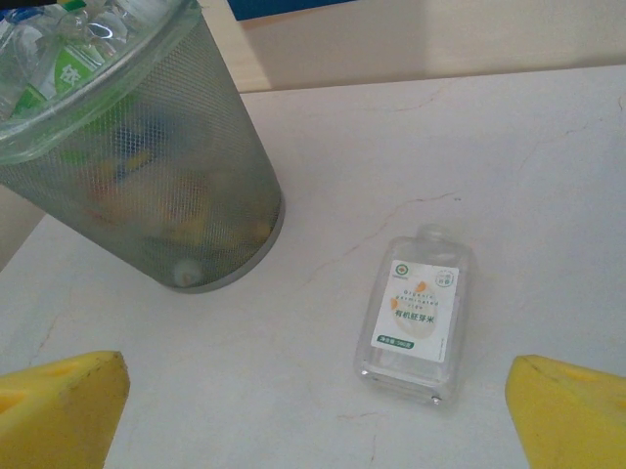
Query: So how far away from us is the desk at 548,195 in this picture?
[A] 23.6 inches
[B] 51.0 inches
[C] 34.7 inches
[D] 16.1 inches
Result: [D] 16.1 inches
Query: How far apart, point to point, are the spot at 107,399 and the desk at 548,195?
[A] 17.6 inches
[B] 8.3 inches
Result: [A] 17.6 inches
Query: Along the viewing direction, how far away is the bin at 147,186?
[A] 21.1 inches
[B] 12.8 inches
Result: [B] 12.8 inches
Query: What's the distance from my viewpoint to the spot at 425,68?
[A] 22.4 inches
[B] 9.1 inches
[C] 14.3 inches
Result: [A] 22.4 inches
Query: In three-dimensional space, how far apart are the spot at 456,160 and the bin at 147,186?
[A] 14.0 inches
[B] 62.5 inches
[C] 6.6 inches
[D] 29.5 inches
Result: [A] 14.0 inches
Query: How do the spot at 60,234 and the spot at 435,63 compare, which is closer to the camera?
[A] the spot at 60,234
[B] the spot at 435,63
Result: [B] the spot at 435,63
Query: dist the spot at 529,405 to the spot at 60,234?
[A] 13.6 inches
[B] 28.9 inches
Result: [B] 28.9 inches
